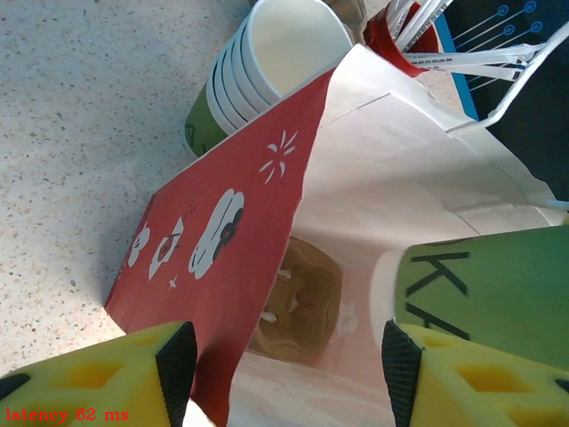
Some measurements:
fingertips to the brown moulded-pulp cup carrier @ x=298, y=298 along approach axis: 9 in.
